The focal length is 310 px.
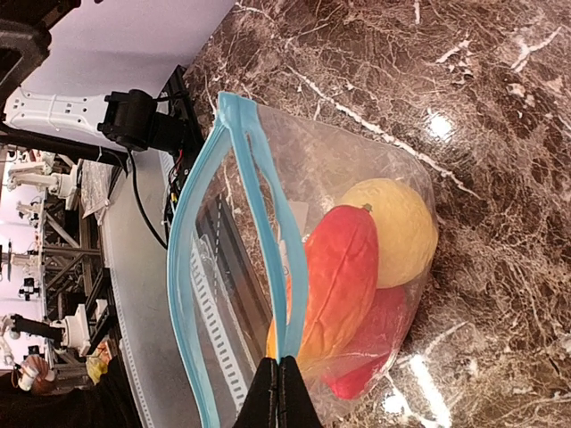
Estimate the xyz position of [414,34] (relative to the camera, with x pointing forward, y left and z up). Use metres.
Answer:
(0.248, -0.137, 0.180)

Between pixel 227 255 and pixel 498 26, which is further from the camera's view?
pixel 227 255

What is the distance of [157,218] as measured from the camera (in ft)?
1.81

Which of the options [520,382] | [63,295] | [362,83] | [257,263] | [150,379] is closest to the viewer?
[520,382]

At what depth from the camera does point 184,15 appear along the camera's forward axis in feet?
1.65

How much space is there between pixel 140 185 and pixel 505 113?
0.66m

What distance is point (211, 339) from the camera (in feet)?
1.31

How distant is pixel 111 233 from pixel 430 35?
824 millimetres

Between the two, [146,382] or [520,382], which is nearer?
[520,382]

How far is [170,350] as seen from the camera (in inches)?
18.69

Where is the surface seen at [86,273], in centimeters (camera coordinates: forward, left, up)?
(306.3, 224.0, -68.9)

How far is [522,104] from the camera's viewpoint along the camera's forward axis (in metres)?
0.18

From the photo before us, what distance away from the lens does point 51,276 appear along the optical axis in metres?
2.77

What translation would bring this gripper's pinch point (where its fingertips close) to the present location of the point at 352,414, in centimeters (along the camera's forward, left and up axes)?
(15.3, -7.3, -14.1)

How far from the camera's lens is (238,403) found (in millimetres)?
349

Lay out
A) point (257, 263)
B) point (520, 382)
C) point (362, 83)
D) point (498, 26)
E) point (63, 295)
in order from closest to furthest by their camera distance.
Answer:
point (520, 382)
point (498, 26)
point (362, 83)
point (257, 263)
point (63, 295)

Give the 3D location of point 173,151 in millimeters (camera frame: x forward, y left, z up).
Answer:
(495, 177, 108)

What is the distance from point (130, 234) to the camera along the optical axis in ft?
2.12

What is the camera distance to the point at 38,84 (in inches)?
19.25

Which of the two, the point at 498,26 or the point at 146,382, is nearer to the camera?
the point at 498,26

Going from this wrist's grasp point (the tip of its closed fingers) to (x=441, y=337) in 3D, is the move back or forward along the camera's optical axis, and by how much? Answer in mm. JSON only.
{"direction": "forward", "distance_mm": 114}

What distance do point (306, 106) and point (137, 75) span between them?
465 millimetres

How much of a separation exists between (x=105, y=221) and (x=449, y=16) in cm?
91.3

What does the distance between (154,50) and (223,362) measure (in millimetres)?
603

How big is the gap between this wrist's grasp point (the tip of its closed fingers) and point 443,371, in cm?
18.7

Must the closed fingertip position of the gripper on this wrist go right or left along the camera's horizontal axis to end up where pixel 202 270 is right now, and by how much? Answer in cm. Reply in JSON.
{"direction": "left", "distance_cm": 10.7}

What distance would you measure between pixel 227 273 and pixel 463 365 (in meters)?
0.30
